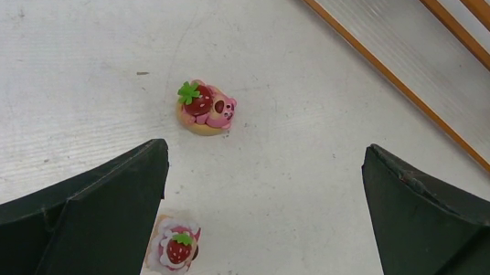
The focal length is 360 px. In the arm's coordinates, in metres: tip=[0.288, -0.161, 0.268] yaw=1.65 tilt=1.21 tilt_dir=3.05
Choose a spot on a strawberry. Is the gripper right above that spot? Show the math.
Strawberry: pixel (179, 248)
Spot straight below the gripper: (169, 187)
Offset right in the image ≈ 0.003 m
Offset up in the image ≈ -0.055 m
Image right, in the arm's axes = (cos(yaw), sin(yaw)) = (cos(1.65), sin(1.65)) = (-0.079, 0.997)
Image up, in the arm's axes = (-sin(yaw), cos(yaw)) = (-0.997, -0.079)
Move = offset right × image right + offset up × image up = 0.003 × (-0.079, 0.997) + (-0.055) × (-0.997, -0.079) = (0.055, 0.007) m
Target = tip + move = (0.288, -0.161) + (0.055, 0.007) = (0.343, -0.154) m
Length of the move = √(0.055² + 0.007²) = 0.055 m
Lined up (within 0.02 m)? 0.055 ≥ 0.02, so no
